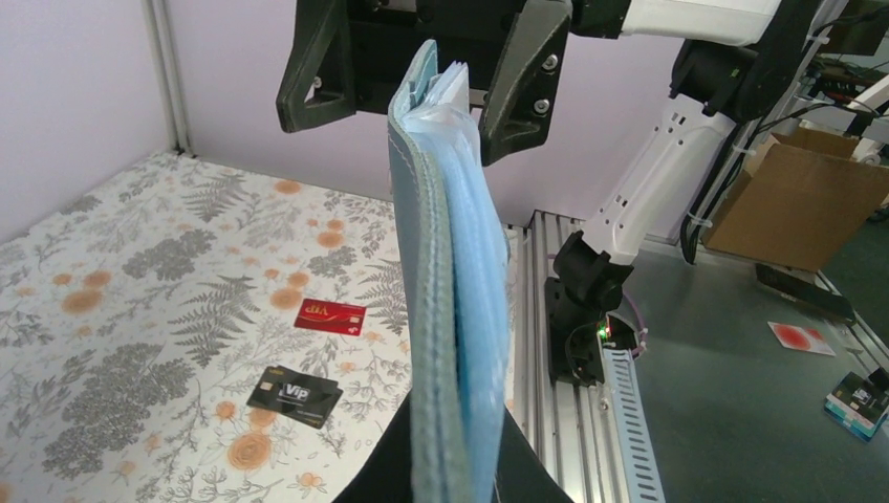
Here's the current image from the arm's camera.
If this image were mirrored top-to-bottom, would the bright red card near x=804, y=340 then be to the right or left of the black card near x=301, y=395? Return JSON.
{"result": "right"}
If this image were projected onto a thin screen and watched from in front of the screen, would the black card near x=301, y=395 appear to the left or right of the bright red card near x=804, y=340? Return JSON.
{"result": "left"}
